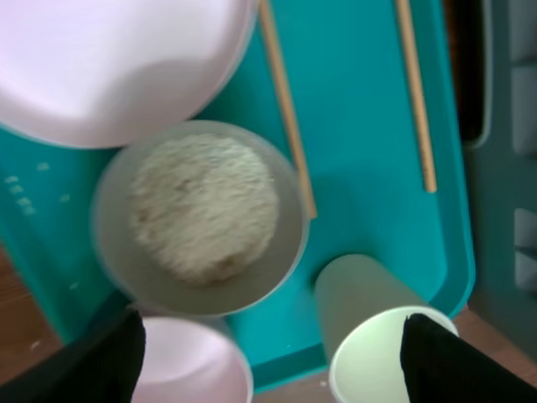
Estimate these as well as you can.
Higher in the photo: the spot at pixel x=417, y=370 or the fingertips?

the fingertips

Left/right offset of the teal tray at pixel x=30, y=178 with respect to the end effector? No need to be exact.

156 mm to the left

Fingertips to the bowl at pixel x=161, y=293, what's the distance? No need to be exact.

169 mm

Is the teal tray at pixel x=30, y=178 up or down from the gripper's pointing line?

down

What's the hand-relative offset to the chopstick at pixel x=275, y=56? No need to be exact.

1 mm to the right / 47 mm up / 175 mm forward

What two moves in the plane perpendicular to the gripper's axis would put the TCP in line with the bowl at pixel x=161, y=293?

73 mm to the left / 93 mm down

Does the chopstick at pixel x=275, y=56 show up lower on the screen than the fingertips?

no

